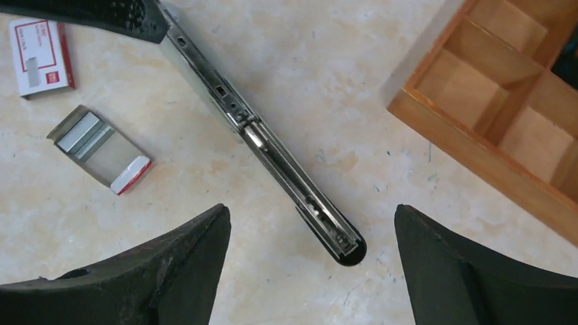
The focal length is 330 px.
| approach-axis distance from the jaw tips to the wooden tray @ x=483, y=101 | 16.5 cm |
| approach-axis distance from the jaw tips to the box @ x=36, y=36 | 18.5 cm |
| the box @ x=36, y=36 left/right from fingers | 24.2 cm left |
